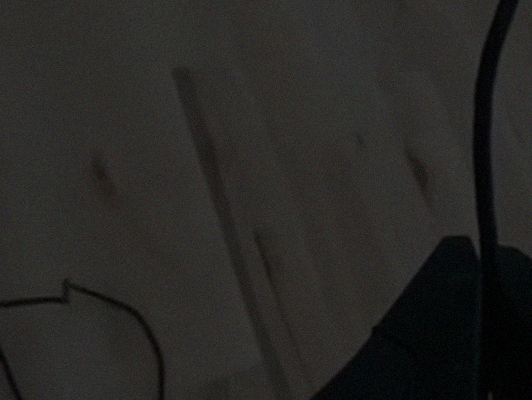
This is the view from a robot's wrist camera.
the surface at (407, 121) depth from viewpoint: 465 mm
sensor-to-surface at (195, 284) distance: 378 mm
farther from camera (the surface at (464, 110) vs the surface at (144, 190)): The surface at (464, 110)
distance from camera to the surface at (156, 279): 372 mm
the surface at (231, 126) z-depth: 418 mm
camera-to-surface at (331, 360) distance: 388 mm
